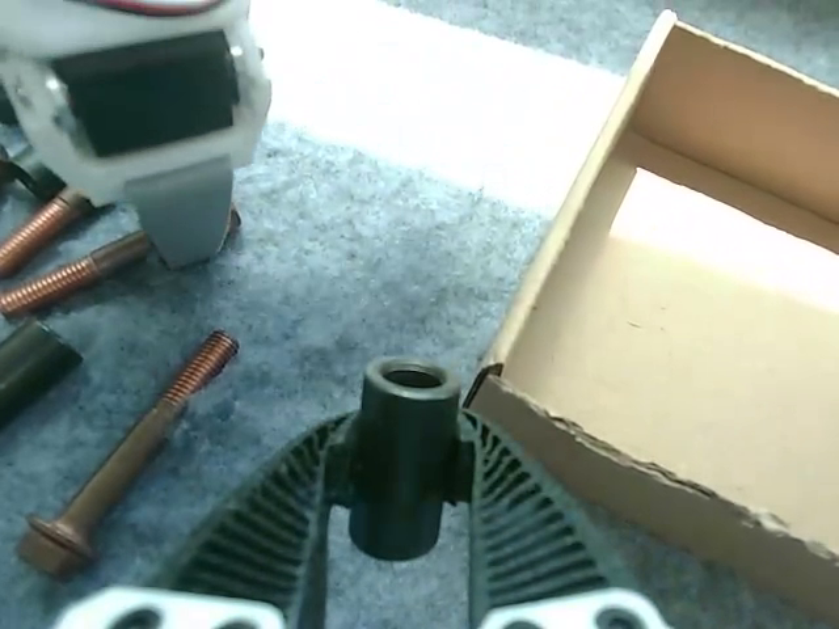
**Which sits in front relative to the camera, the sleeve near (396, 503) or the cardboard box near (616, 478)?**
The sleeve.

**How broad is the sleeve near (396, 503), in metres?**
0.020 metres.

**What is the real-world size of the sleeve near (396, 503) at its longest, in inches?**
1.5 inches.

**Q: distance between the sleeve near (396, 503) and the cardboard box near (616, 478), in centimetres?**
6.3 centimetres.

